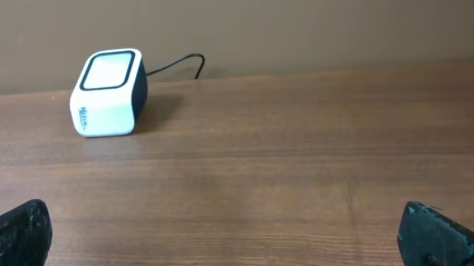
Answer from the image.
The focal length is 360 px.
The white box-shaped scanner has a width of 10cm.
